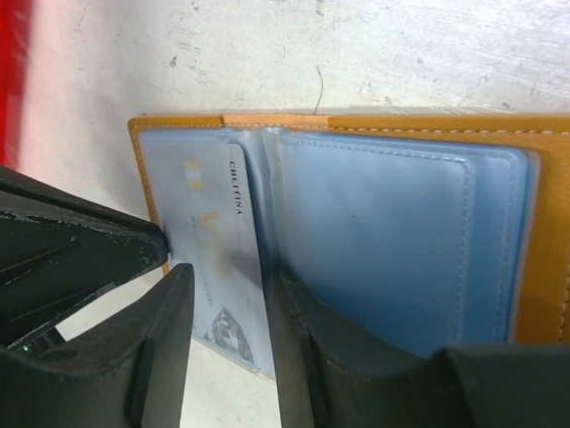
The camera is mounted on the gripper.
<question>in the picture how much farther away pixel x=56, y=316 is than pixel x=298, y=127</question>
<answer>31 millimetres</answer>
<question>Checking: how far is pixel x=298, y=127 from pixel x=267, y=402?</question>
<answer>121 millimetres</answer>
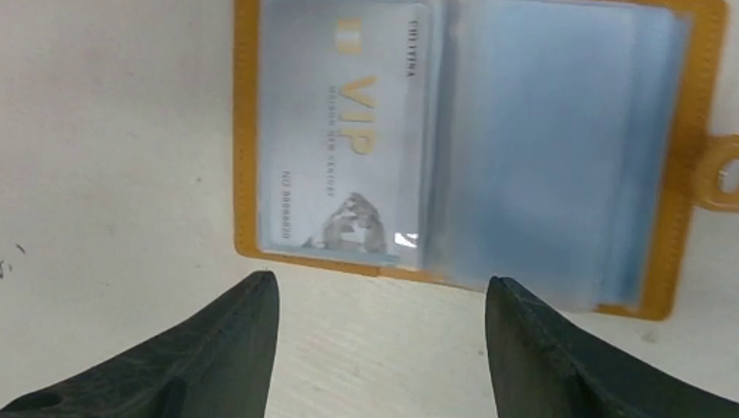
<question>in the picture how much farther away pixel x=55, y=50 is than pixel x=584, y=71</question>
<answer>50 millimetres</answer>
<question>Checking: how far is pixel x=225, y=327 from pixel x=55, y=50?</question>
<answer>194 millimetres</answer>
